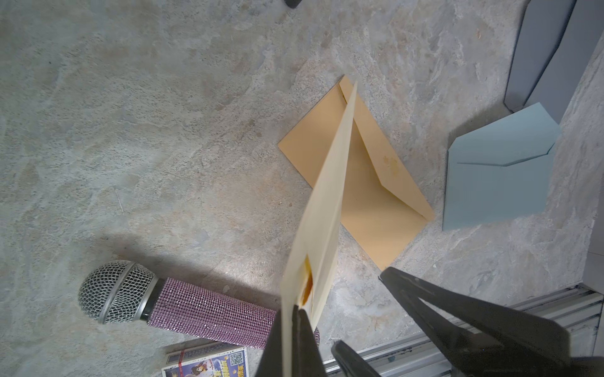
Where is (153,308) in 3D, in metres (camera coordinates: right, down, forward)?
(-0.121, 0.089, 0.182)

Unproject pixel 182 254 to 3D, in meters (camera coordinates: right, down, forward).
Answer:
(-0.115, 0.055, 0.219)

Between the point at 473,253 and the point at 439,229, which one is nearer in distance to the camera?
the point at 439,229

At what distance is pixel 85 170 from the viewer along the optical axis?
0.613 feet

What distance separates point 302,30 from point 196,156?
164 mm

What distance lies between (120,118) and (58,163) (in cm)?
6.2

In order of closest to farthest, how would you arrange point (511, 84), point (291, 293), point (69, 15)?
point (291, 293), point (69, 15), point (511, 84)

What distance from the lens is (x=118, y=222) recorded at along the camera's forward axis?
0.200 meters

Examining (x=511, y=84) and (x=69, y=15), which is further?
(x=511, y=84)

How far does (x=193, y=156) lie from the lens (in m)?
0.209

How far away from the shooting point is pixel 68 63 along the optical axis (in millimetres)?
174

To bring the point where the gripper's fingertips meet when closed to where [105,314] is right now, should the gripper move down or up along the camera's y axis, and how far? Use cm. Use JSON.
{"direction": "down", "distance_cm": 3.6}

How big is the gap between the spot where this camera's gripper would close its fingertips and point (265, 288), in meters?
0.166

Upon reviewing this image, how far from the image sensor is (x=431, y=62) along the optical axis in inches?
10.42

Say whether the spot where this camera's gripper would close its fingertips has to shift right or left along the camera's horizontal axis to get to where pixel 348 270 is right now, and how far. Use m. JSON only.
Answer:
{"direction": "right", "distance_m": 0.072}

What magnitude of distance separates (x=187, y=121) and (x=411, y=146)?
0.266 meters

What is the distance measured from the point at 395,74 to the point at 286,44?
0.137m

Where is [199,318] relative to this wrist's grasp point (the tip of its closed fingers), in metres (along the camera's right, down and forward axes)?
(-0.088, 0.055, 0.101)

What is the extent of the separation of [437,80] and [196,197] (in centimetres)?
32.3

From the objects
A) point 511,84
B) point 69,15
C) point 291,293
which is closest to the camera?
point 291,293

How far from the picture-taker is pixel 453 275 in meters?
0.332

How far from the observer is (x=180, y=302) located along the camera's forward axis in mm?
190

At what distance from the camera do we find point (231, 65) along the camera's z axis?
0.206 metres

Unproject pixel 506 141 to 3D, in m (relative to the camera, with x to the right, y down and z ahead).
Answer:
(0.317, -0.079, 0.312)

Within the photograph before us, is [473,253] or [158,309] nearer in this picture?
[158,309]

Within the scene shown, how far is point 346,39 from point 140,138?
0.232 metres

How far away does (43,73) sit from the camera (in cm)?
17.0
